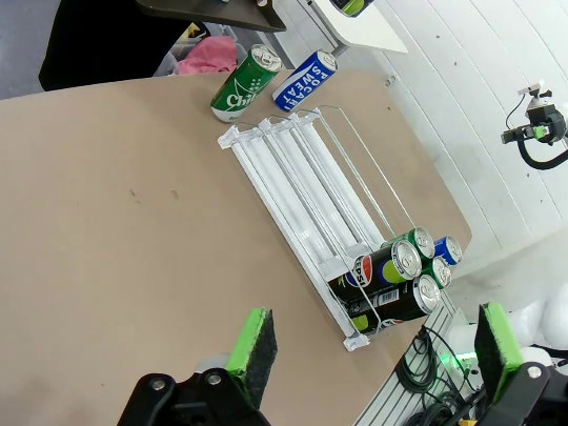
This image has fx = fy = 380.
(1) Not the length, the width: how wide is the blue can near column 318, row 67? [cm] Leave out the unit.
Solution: 4.9
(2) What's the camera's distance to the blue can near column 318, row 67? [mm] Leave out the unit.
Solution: 627
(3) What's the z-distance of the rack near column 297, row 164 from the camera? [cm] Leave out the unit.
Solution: 64.6
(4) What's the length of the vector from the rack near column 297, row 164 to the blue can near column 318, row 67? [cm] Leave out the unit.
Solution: 17.0
